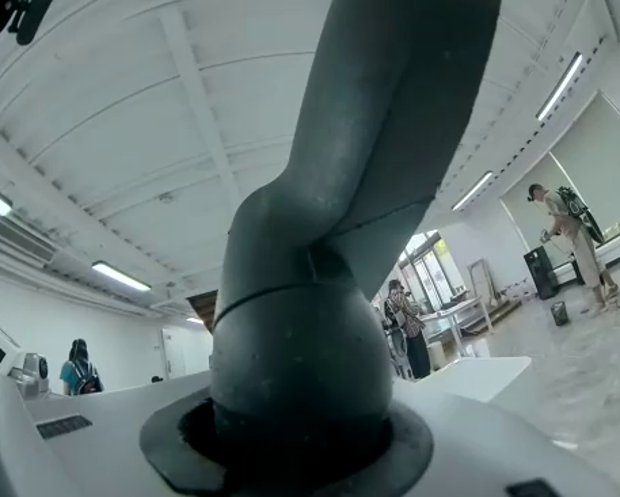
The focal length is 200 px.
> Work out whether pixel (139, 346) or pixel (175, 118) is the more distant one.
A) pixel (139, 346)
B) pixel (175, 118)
A) pixel (139, 346)
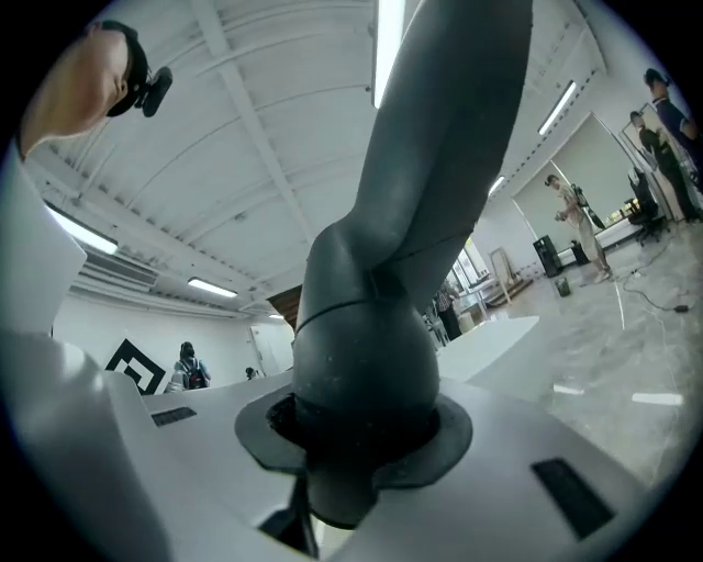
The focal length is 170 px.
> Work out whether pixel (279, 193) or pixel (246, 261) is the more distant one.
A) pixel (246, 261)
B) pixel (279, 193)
A) pixel (246, 261)
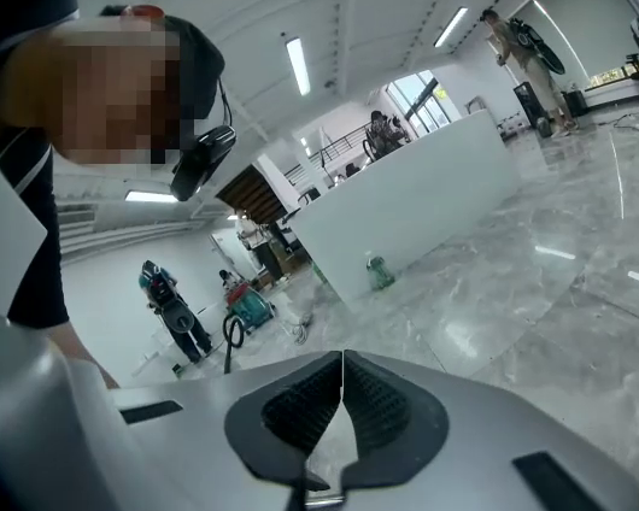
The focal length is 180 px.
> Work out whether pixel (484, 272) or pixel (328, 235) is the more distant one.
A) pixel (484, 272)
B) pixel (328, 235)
B) pixel (328, 235)
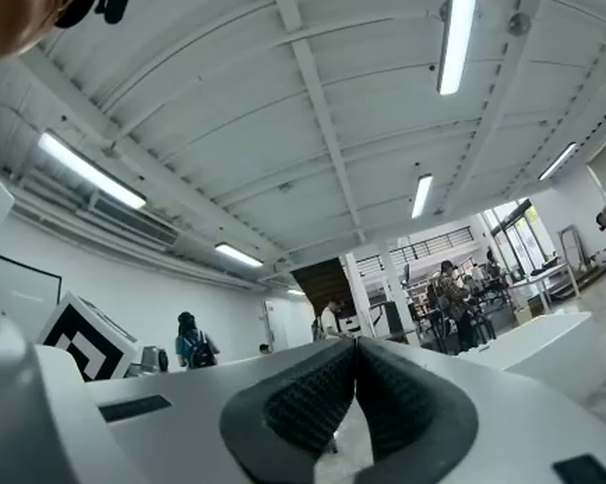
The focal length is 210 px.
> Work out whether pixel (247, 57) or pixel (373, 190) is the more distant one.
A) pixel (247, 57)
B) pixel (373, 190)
B) pixel (373, 190)
